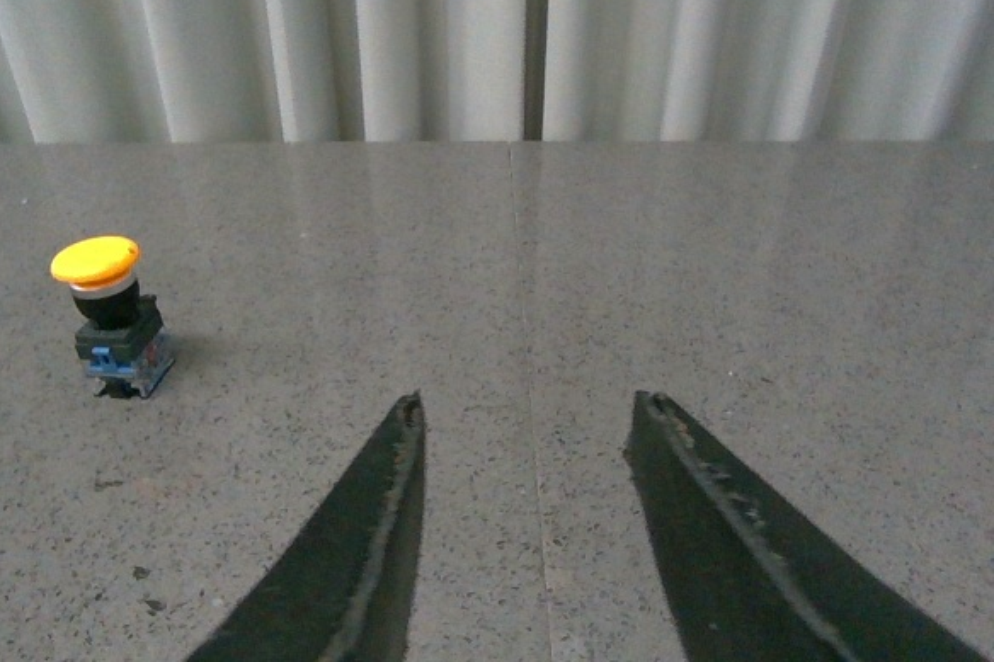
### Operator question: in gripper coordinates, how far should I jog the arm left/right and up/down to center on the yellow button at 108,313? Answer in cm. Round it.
17 cm left, 11 cm down

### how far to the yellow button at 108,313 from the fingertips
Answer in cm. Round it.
28 cm

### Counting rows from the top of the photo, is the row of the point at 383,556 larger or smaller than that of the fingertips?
larger

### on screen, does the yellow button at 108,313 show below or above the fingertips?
above

